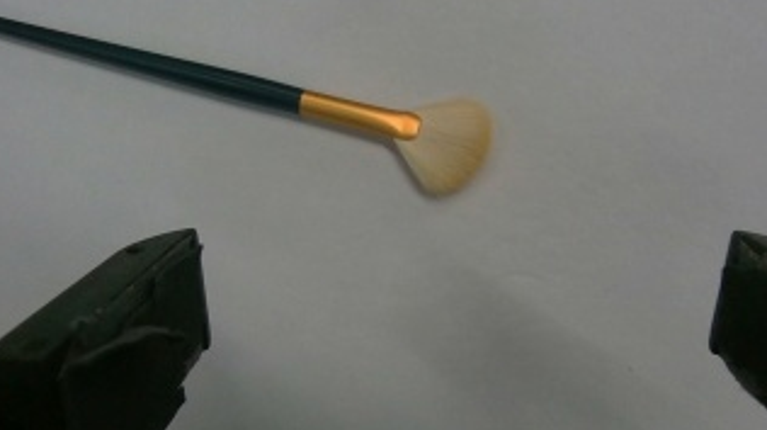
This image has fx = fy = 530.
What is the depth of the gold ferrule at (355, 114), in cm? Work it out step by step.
Real size ≈ 3.5 cm
Endpoints: (299, 103), (418, 128)
Size in the image = sqrt((418 - 299)^2 + (128 - 103)^2) = 122 px
Depth = focal length * real size / size in the image = 530 * 3.5 / 122 = 15.2 cm
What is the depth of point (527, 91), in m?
0.162
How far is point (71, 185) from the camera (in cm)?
15.6
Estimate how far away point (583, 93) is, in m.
0.161
